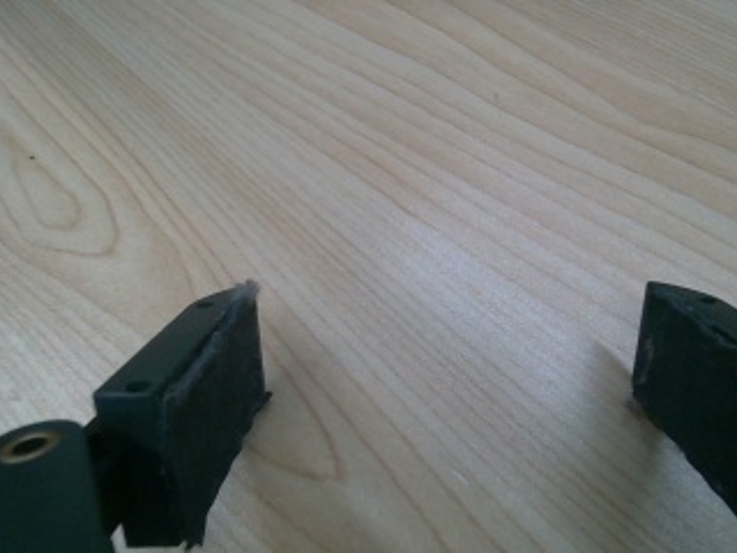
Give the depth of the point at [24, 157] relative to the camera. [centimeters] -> 14.3cm.
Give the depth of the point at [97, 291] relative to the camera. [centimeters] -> 12.1cm.
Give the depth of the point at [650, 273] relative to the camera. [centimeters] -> 11.3cm.
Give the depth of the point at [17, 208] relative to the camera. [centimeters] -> 13.4cm.
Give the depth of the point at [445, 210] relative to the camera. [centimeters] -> 12.5cm.
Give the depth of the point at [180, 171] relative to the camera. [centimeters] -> 13.7cm.
